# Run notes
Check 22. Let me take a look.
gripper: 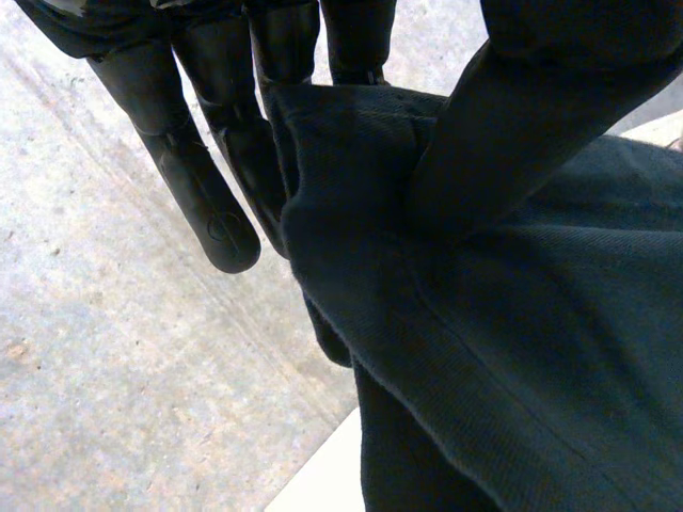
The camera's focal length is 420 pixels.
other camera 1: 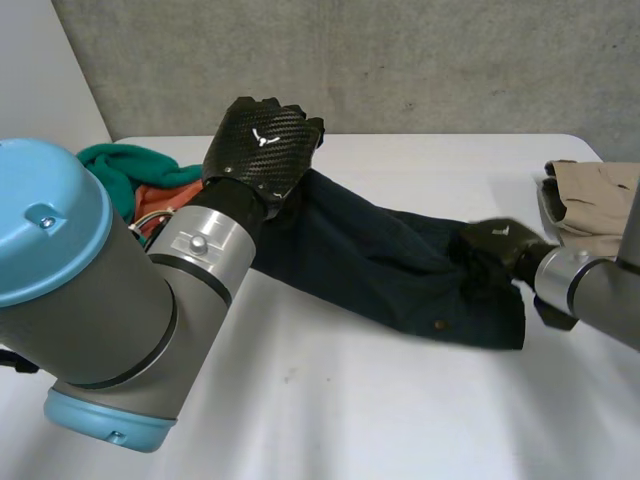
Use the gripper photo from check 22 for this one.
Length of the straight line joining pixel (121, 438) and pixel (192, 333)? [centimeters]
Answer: 17.1
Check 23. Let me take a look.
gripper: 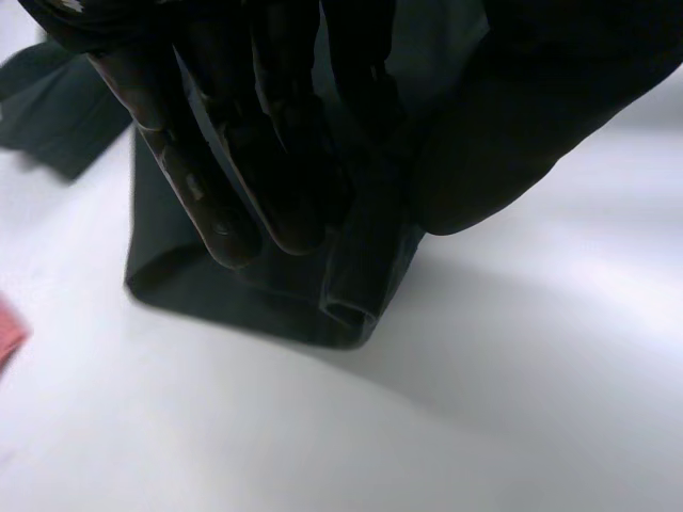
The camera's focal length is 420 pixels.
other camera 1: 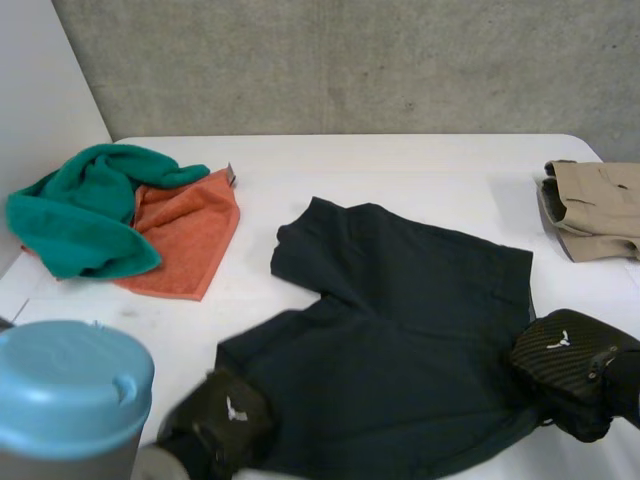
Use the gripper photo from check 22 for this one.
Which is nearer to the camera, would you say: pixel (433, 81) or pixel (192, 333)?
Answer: pixel (192, 333)
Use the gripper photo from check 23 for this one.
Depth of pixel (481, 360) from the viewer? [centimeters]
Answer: 18.7
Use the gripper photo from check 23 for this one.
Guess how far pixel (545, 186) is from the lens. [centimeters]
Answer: 21.1
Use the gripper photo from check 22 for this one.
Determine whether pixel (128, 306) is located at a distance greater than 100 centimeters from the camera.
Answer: no
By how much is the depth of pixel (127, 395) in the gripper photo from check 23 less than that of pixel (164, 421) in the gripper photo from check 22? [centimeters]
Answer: 37.8
